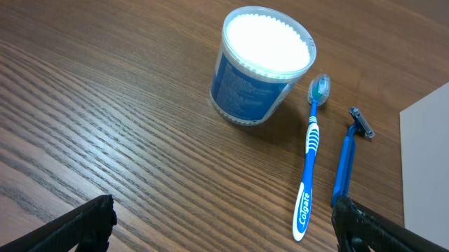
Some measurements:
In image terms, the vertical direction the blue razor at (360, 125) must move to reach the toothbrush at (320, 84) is up.
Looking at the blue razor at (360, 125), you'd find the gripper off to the left in this shot.
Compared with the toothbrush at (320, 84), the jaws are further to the left in the image.
